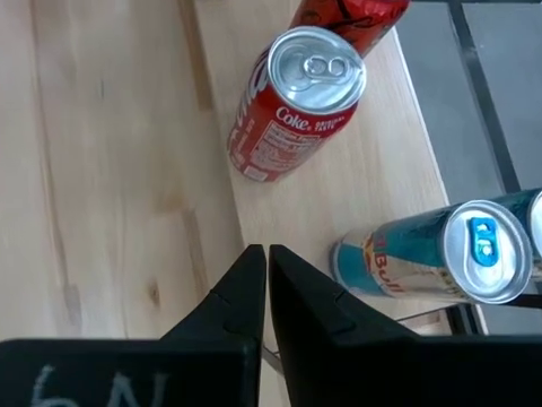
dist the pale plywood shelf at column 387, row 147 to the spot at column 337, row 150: 5.2 cm.
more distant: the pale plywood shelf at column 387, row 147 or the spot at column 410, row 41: The spot at column 410, row 41.
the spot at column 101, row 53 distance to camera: 33.9 cm.
